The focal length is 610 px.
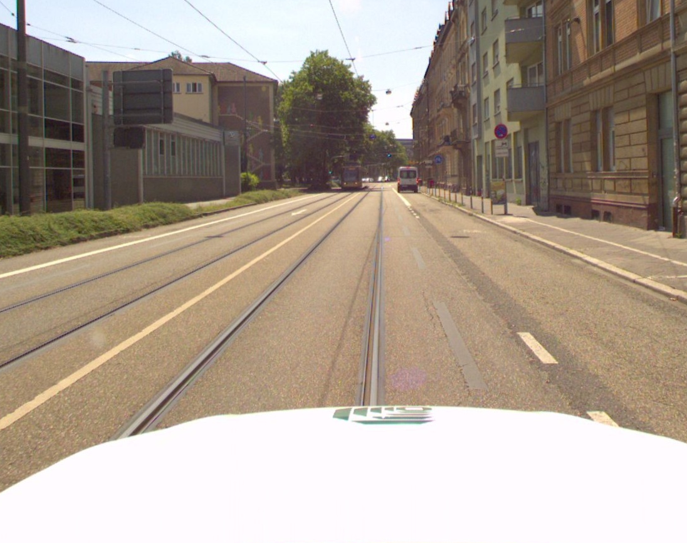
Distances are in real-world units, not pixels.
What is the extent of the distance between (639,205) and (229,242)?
10388 mm

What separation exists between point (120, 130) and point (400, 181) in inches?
1330

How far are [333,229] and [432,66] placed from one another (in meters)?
56.2

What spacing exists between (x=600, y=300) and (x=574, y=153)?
14046 millimetres

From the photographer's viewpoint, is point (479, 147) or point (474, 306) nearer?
point (474, 306)

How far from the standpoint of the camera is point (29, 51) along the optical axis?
22.9m

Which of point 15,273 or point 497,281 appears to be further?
point 15,273

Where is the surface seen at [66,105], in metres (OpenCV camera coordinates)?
(-11.87, -7.12, 25.99)

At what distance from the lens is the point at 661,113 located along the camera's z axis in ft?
46.4

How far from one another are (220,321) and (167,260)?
18.5 ft

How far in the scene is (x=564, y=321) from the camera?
6.43 m

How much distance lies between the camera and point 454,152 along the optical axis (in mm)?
53446

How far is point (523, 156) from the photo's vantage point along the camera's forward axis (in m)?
27.2

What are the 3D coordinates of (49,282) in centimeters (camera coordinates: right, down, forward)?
(-447, 12, 968)

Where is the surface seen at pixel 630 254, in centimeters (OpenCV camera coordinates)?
(523, -31, 1089)

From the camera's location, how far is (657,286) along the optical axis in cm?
805

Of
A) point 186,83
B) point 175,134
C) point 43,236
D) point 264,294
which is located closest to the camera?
point 264,294

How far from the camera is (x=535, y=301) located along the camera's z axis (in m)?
7.48

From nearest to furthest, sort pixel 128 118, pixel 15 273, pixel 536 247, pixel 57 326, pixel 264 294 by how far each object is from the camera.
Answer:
pixel 57 326, pixel 264 294, pixel 15 273, pixel 536 247, pixel 128 118

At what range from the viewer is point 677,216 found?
13.0 meters

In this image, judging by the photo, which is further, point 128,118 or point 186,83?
point 186,83

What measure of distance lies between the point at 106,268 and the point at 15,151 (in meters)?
16.3

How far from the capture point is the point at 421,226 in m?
19.1
